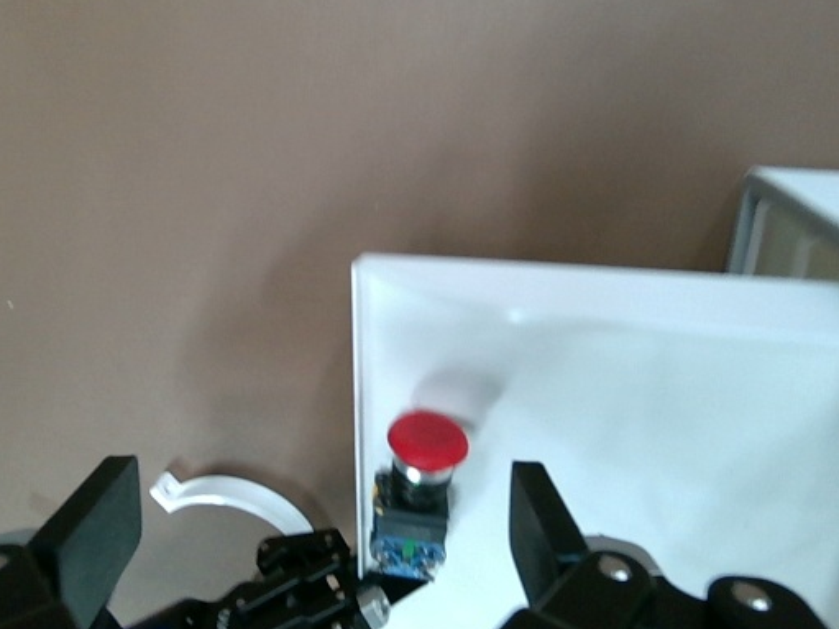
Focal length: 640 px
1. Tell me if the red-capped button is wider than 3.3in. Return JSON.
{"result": false}
